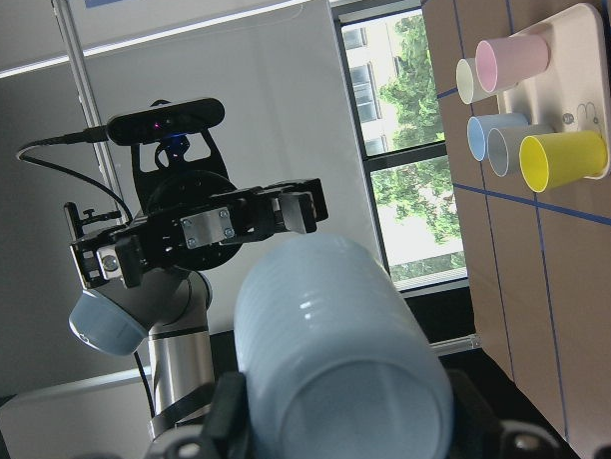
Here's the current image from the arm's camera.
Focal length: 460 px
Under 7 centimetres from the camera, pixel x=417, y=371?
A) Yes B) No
B)
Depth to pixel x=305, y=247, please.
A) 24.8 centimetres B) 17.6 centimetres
B)
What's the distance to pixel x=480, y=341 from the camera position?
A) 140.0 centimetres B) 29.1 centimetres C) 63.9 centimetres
A)
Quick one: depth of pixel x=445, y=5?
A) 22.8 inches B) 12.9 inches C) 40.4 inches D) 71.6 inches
C)
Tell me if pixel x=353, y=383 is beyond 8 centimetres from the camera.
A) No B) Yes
B)
